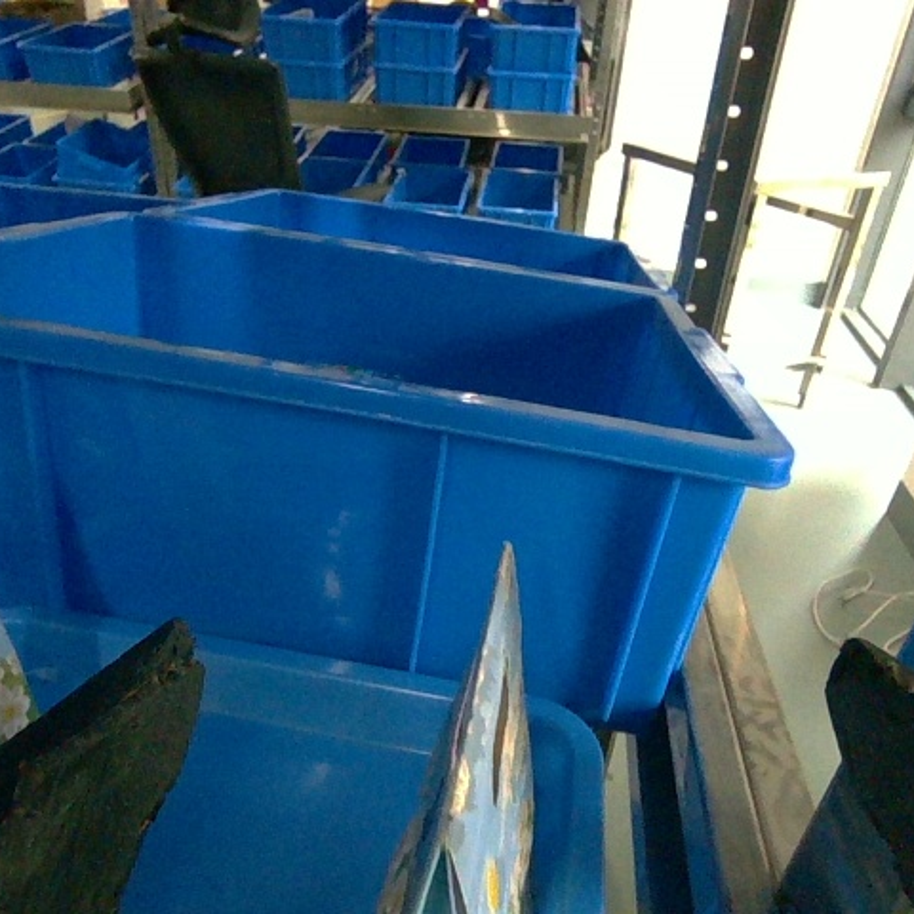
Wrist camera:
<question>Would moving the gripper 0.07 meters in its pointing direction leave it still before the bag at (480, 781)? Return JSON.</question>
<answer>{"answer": false}</answer>
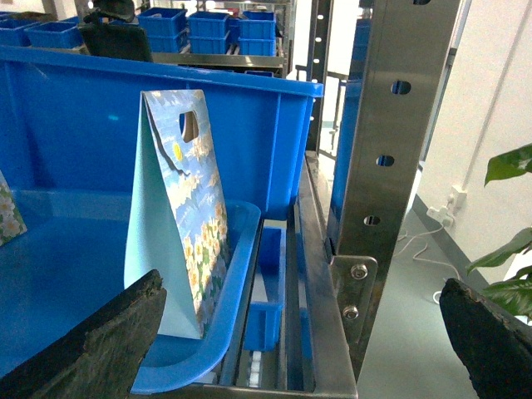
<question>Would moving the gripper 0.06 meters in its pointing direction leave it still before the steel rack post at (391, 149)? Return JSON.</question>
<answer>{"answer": true}</answer>
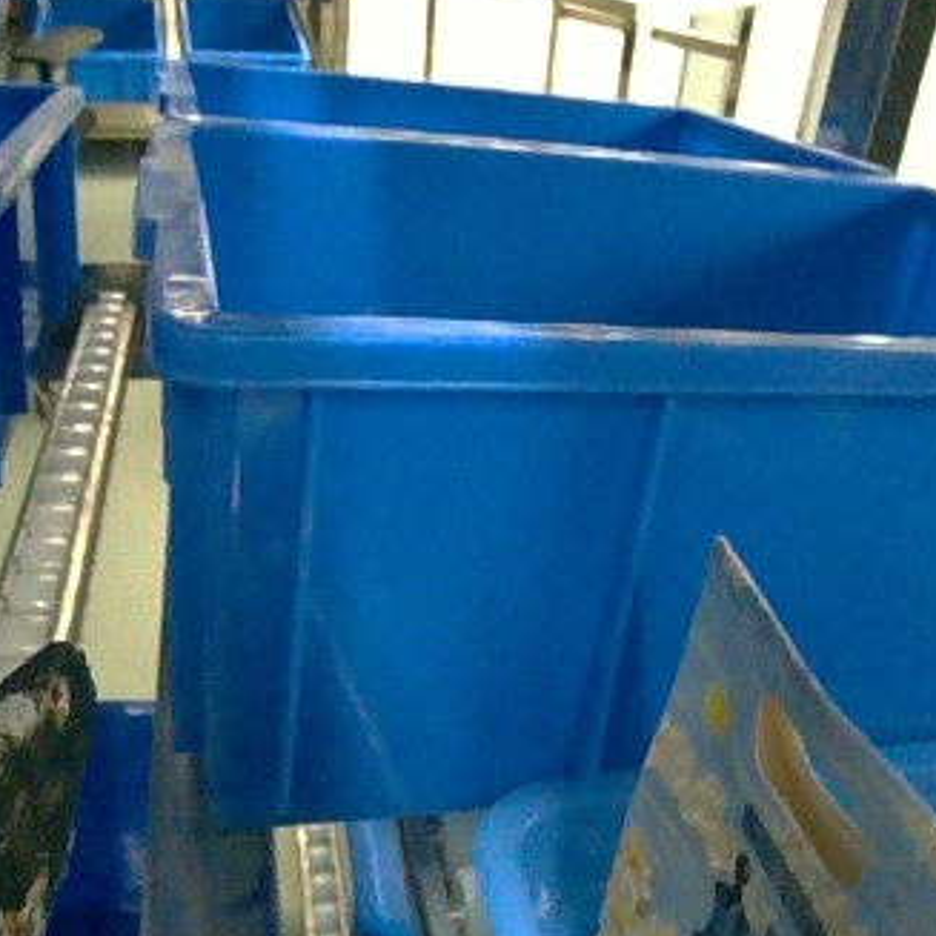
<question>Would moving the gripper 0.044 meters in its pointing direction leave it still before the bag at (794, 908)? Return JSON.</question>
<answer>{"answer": true}</answer>
